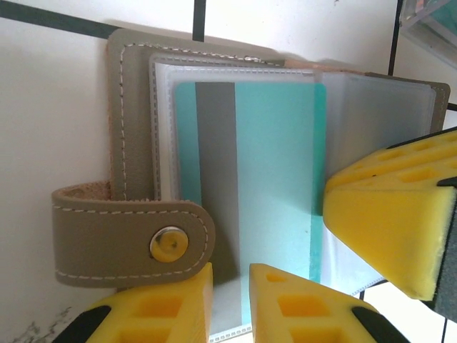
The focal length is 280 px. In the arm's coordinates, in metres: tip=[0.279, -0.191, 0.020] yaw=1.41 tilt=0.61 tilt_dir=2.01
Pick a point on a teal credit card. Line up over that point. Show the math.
Teal credit card: at (271, 179)
Where the gripper would land: (228, 273)
Gap right in the image ≈ 0.016 m
Gap up in the image ≈ 0.032 m
Image right, in the arm's axes = (cos(yaw), sin(yaw)) = (cos(1.41), sin(1.41)) = (0.160, 0.987)
Image up, in the arm's axes = (-sin(yaw), cos(yaw)) = (-0.987, 0.160)
Move = gap right × image right + gap up × image up = 0.016 × (0.160, 0.987) + 0.032 × (-0.987, 0.160) = (-0.029, 0.021) m
Goal = tip + move = (0.279, -0.191) + (-0.029, 0.021) = (0.250, -0.170) m
Length of the move = √((-0.029)² + 0.021²) = 0.036 m
Already lined up (within 0.02 m)? 0.036 ≥ 0.02, so no
